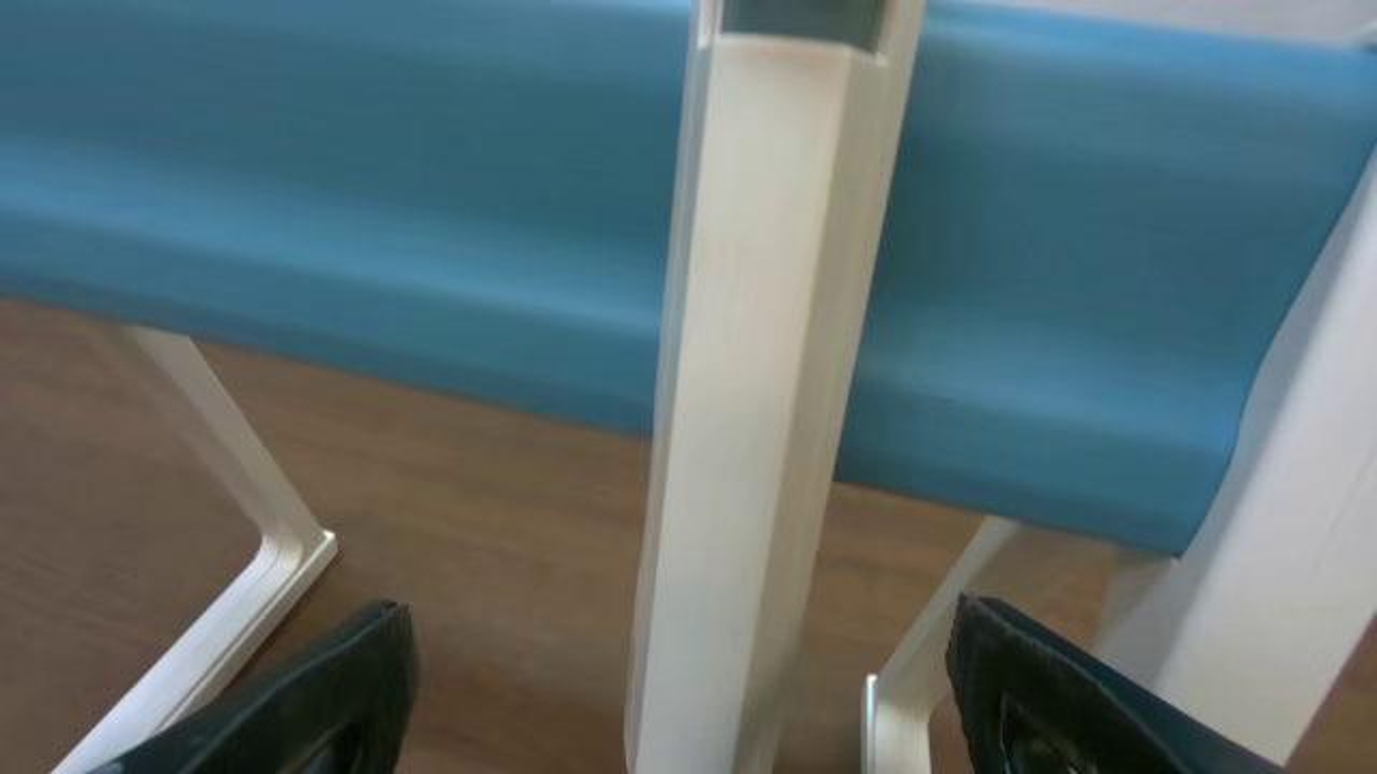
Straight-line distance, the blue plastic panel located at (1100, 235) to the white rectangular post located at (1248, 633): 67 mm.
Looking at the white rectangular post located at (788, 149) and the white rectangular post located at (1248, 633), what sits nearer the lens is the white rectangular post located at (788, 149).
